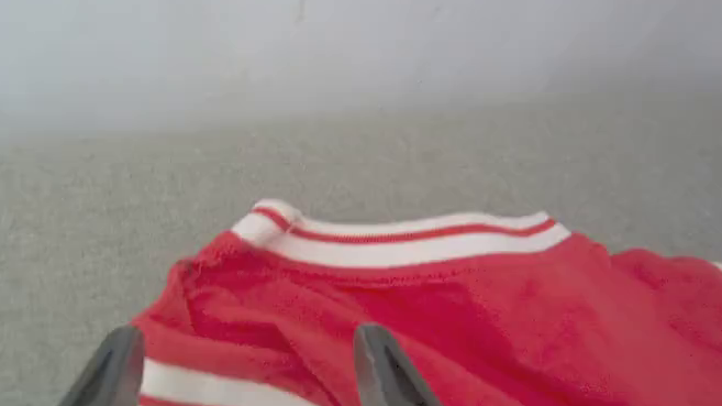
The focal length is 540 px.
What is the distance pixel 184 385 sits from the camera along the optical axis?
0.17 m

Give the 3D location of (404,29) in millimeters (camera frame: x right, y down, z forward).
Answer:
(29, -124, 429)

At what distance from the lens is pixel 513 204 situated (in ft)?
0.91

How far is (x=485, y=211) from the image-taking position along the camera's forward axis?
0.27 metres

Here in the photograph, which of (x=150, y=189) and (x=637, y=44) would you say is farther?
(x=637, y=44)

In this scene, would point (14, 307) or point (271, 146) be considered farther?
point (271, 146)

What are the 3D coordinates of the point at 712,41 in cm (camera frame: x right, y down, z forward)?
(32.5, -14.7, 58.2)

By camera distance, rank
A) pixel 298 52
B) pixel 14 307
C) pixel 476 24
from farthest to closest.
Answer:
1. pixel 476 24
2. pixel 298 52
3. pixel 14 307

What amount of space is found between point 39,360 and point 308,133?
0.17m

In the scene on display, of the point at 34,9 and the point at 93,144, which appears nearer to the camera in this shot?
the point at 93,144

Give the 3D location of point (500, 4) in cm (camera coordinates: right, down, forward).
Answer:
(10.0, -14.4, 44.9)

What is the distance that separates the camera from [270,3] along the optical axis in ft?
1.21

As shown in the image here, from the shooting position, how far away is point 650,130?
36.6 cm

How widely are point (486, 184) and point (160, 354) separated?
7.22 inches

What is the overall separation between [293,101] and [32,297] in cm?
28.8

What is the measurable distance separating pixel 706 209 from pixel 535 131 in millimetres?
96

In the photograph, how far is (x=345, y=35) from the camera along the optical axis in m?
0.41

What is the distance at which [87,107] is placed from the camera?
0.36 metres

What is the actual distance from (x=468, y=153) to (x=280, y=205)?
0.12 metres

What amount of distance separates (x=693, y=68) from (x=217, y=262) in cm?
57.6

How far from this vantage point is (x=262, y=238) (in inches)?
8.19

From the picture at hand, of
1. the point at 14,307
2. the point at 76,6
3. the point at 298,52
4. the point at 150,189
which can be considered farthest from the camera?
the point at 298,52

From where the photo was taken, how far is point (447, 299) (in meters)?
0.21
